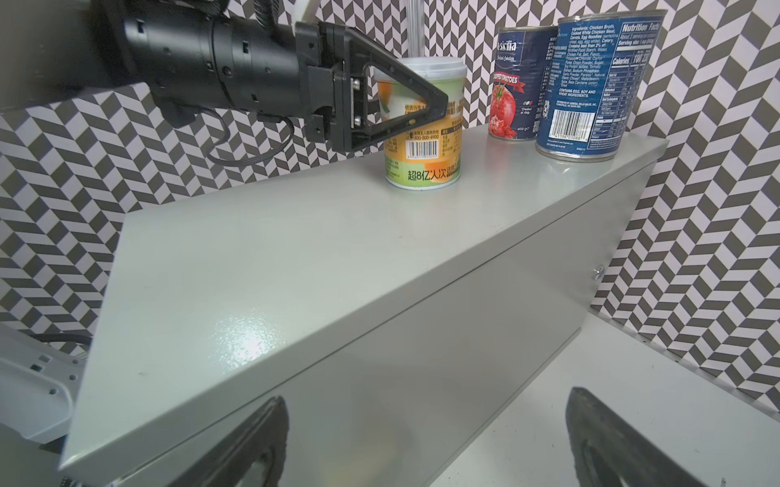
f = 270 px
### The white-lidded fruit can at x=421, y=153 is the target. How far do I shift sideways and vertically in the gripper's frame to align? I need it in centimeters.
Shift 0.4 cm to the right and 5.9 cm up.

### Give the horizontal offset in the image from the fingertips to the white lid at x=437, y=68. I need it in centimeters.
It comes to 1.5 cm to the right.

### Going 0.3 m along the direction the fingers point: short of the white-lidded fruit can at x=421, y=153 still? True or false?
False

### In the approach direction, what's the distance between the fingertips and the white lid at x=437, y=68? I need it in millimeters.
The white lid at x=437, y=68 is 178 mm ahead.

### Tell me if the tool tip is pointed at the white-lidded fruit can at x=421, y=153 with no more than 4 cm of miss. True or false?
False

